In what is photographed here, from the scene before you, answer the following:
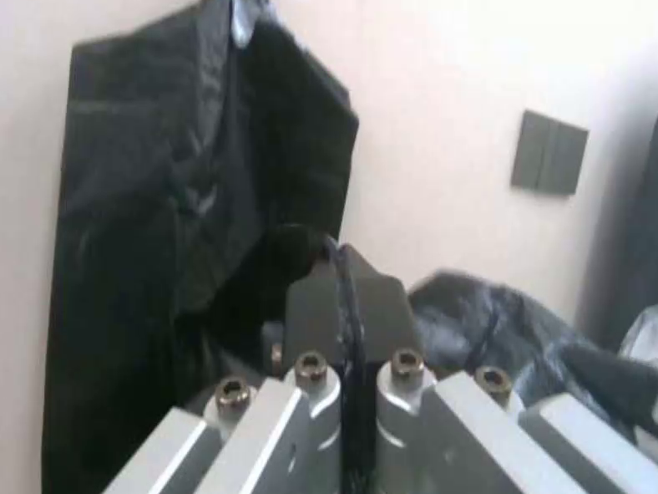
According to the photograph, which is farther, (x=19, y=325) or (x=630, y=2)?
(x=630, y=2)

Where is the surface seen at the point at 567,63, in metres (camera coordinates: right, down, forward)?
(0.378, -0.219, 0.658)

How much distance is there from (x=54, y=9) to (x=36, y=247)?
6.36 inches

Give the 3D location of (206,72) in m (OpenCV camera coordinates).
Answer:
(-0.106, -0.114, 0.345)

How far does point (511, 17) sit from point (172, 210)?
508mm

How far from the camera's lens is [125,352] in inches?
13.43

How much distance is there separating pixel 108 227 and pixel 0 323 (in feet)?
0.496

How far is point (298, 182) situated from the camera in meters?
0.422

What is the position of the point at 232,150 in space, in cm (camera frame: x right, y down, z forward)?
(-9.1, -6.8, 37.6)

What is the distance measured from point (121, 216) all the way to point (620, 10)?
2.640 feet

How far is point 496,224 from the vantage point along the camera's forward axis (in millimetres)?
650

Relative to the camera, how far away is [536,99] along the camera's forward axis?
639mm

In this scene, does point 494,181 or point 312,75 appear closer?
point 312,75

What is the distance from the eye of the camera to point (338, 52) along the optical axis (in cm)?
46.1

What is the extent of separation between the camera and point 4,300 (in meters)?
0.360

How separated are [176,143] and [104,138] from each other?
0.056m

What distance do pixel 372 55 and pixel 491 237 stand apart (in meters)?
0.307

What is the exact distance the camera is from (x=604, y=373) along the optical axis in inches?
7.80

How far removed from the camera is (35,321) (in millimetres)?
377

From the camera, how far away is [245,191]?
39.4 centimetres
